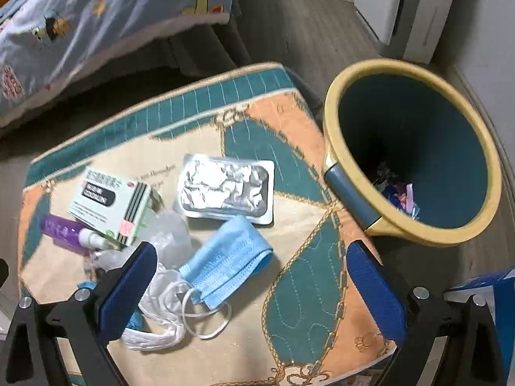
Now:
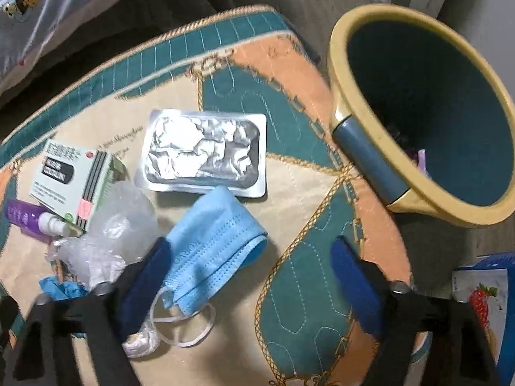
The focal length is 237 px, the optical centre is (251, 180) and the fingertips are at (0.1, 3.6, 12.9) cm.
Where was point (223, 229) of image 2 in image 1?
[241, 245]
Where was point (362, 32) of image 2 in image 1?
[355, 87]
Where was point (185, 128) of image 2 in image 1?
[213, 170]
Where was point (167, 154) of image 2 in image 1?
[199, 189]
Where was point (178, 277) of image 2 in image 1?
[206, 281]
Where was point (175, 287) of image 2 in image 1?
[202, 288]
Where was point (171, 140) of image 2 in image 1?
[202, 179]
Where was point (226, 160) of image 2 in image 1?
[243, 196]
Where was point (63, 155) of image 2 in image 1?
[105, 182]
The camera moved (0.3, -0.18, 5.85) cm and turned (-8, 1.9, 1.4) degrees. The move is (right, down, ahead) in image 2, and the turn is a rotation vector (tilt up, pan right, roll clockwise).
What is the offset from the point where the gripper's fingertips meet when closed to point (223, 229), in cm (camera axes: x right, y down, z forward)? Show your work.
In image 1: (241, 245)
Lens distortion: too large to triangulate
Depth by eye ≈ 13.5 cm
Right of the camera = (x - centre x) × depth / focal length = (223 - 251) × 13.5 / 237 = -1.6 cm
Down from the camera = (y - centre y) × depth / focal length = (229 - 180) × 13.5 / 237 = 2.8 cm
Offset = (right, down, depth) - fingertips = (-1.6, 2.8, 13.5) - (0.1, 3.6, 12.9) = (-1.7, -0.8, 0.6) cm
Between the fingers? maybe
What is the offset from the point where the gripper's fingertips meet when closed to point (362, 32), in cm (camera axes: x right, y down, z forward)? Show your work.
In image 1: (355, 87)
Lens distortion: too large to triangulate
Depth by eye ≈ 19.6 cm
Right of the camera ≈ 11.9 cm
Down from the camera ≈ -15.8 cm
Offset = (right, down, depth) - fingertips = (11.9, -15.8, 19.6) - (0.1, 3.6, 12.9) = (11.8, -19.4, 6.7) cm
Between the fingers? no
